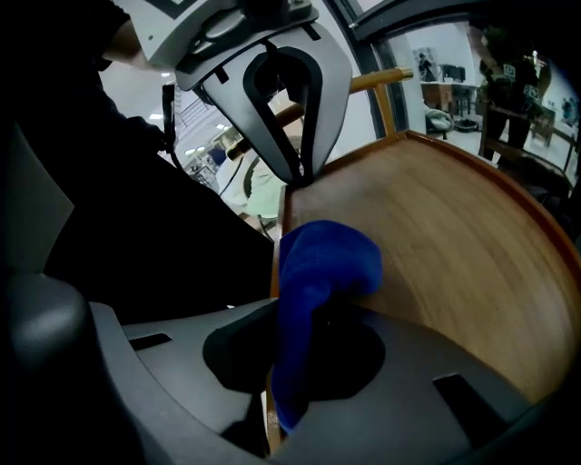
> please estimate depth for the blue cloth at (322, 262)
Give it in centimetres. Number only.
8.7
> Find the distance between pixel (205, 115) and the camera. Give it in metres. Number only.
3.790
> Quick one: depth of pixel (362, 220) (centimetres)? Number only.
14.8
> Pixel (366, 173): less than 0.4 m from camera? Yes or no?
yes
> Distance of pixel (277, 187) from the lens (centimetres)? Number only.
67.9
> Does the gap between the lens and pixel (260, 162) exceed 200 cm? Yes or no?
no
